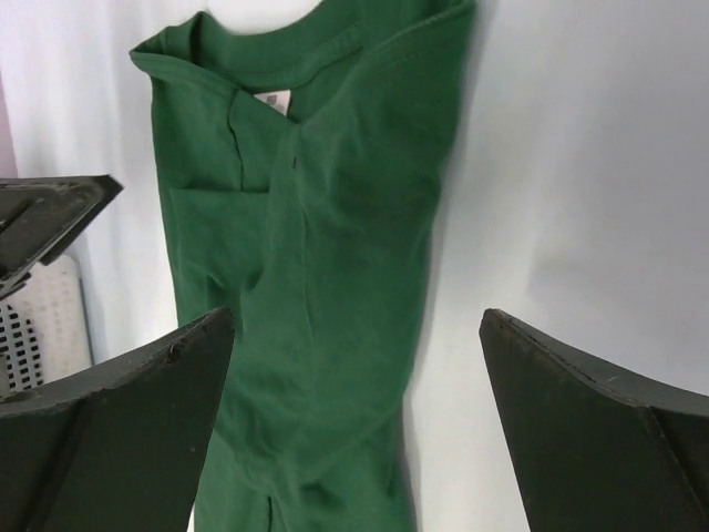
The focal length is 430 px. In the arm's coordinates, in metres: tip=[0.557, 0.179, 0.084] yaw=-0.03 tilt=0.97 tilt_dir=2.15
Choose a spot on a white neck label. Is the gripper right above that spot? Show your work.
White neck label: pixel (274, 102)
Spot straight below the gripper: (458, 278)
Offset right in the image ≈ -0.111 m
Offset up in the image ≈ 0.094 m
Image right, in the arm's axes = (cos(yaw), sin(yaw)) = (cos(-0.03), sin(-0.03)) = (1.000, -0.030)
Image up, in the arm's axes = (-sin(yaw), cos(yaw)) = (0.030, 1.000)
Move = offset right × image right + offset up × image up = -0.111 × (1.000, -0.030) + 0.094 × (0.030, 1.000) = (-0.108, 0.097) m
Goal = tip + move = (0.557, 0.179) + (-0.108, 0.097) = (0.449, 0.276) m
Length of the move = √((-0.108)² + 0.097²) = 0.145 m
Lined up (within 0.02 m)? 0.145 ≥ 0.02, so no
